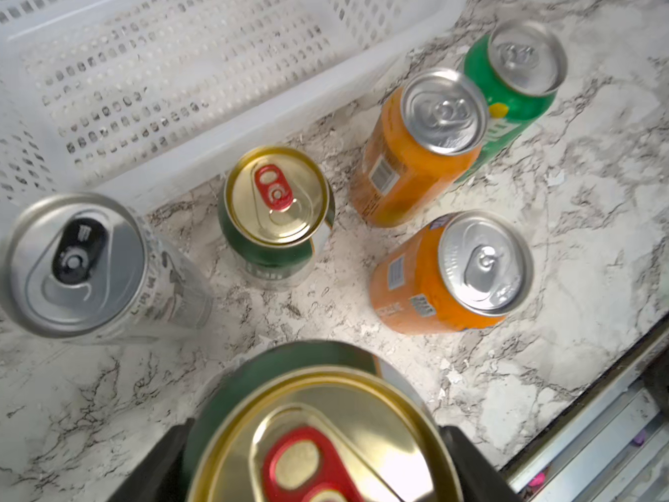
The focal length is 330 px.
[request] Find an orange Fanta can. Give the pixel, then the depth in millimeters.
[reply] <445, 113>, 205 millimeters
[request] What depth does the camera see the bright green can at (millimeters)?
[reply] About 228 millimeters.
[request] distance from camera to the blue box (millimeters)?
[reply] Not in frame.
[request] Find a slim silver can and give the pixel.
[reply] <72, 263>
